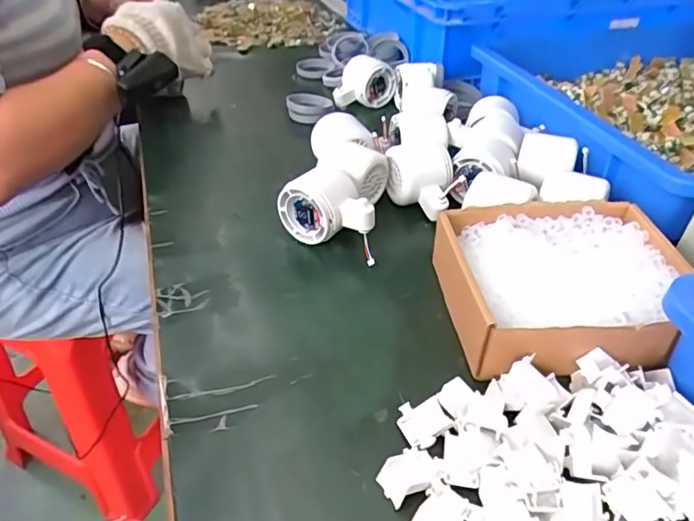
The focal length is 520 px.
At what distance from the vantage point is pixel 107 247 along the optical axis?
27.51 inches

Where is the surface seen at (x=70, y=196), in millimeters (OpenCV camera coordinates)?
(-357, -83, 675)

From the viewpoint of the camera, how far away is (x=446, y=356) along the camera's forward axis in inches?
14.74

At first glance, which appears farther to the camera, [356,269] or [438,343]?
[356,269]

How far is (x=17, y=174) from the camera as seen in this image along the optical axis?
0.490 metres

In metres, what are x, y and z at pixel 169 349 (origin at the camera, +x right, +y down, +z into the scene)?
(-0.125, 0.062, 0.366)

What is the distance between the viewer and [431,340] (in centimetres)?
38.5

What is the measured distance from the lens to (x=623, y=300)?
0.361m

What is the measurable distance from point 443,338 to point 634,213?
0.195 m

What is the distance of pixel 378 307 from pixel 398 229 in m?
0.120

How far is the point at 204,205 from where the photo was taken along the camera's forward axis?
49.7 cm

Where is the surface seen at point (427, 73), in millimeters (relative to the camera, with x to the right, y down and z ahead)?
(100, -233, 652)

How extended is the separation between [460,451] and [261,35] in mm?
822

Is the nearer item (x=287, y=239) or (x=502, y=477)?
(x=502, y=477)

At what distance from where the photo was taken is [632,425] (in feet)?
0.998

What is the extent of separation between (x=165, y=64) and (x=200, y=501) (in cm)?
45.0

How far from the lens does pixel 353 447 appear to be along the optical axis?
1.039 ft

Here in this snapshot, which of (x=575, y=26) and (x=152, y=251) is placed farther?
(x=575, y=26)

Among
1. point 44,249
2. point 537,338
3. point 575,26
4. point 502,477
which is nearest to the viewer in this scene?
point 502,477

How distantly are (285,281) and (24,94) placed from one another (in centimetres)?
32.3

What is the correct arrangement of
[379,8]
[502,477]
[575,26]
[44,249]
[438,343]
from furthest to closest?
[379,8] → [575,26] → [44,249] → [438,343] → [502,477]

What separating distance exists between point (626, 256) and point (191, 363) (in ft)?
1.079

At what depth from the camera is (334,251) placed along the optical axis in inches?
18.19
